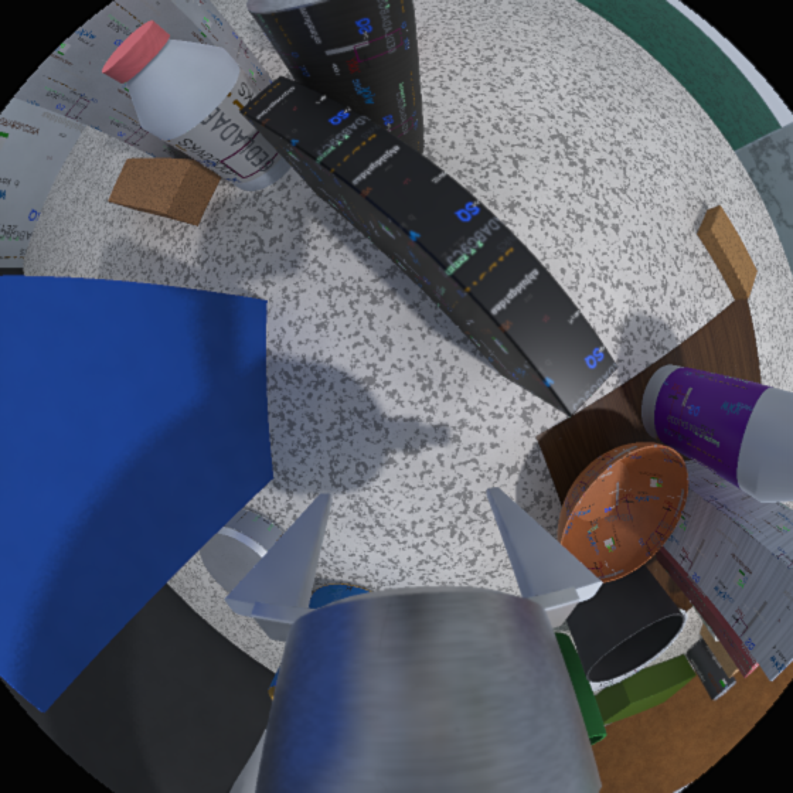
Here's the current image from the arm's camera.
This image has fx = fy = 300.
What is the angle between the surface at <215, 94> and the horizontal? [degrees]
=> 90°.
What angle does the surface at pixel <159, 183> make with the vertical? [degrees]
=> 90°.
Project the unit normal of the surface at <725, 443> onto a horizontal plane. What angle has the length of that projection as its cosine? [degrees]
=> 0°.
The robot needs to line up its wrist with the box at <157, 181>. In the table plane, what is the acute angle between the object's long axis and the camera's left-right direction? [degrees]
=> 26°.
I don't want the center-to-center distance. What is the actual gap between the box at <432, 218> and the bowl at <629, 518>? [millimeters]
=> 64mm.
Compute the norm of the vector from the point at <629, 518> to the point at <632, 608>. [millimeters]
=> 70mm.
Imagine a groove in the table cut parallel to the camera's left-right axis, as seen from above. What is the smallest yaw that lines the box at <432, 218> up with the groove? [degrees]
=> 46°.
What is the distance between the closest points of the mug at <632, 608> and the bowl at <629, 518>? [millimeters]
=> 34mm.
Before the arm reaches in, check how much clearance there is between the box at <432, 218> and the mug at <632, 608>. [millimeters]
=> 192mm.
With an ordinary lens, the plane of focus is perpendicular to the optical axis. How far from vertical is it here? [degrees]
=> 77°.
